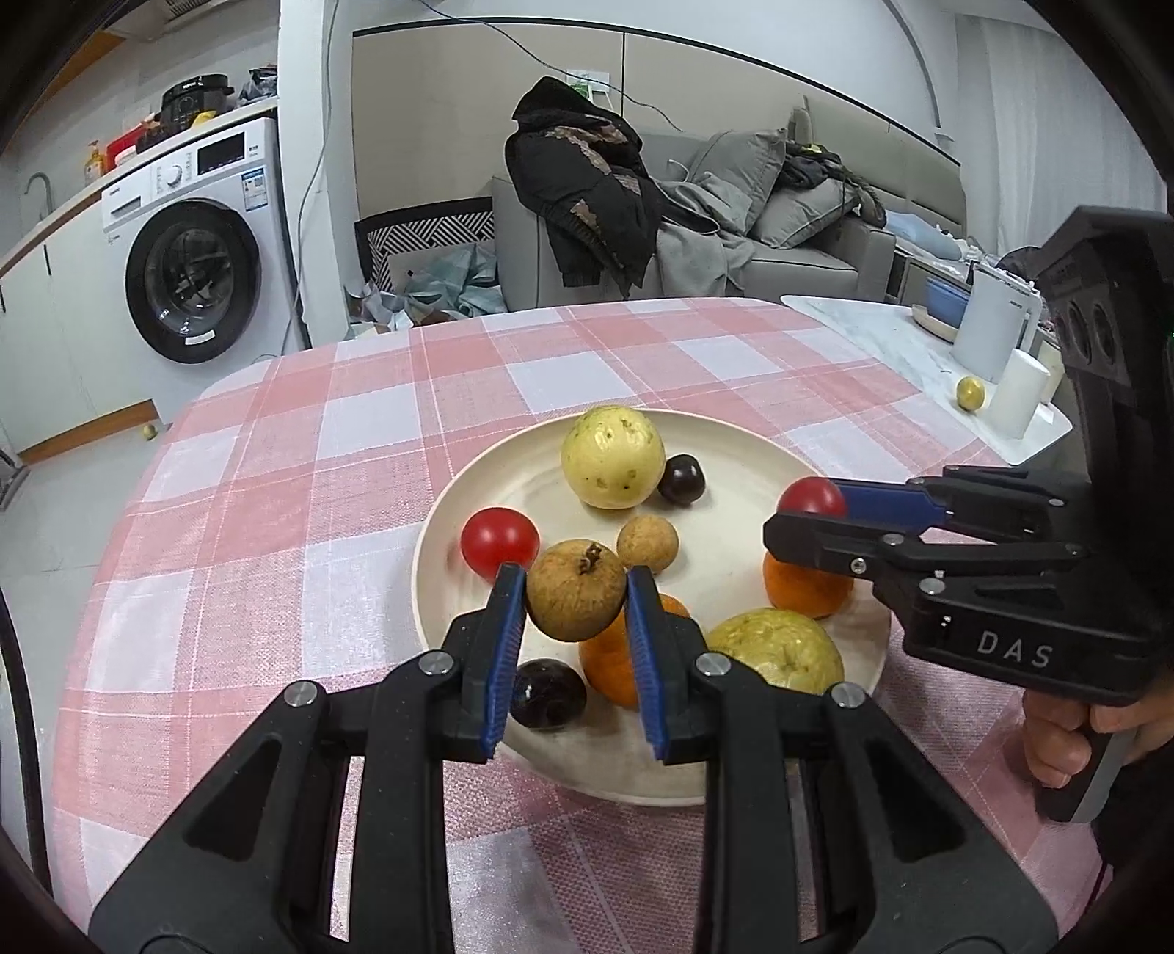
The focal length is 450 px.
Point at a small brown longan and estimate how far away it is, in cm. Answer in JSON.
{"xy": [646, 541], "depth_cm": 17.5}
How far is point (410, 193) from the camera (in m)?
1.407
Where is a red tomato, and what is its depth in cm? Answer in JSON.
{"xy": [500, 541], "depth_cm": 17.1}
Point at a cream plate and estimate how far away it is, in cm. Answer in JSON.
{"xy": [742, 456], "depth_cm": 23.3}
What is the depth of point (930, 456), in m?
0.268
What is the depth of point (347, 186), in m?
1.151
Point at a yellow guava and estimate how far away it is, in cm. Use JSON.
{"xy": [613, 457], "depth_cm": 19.0}
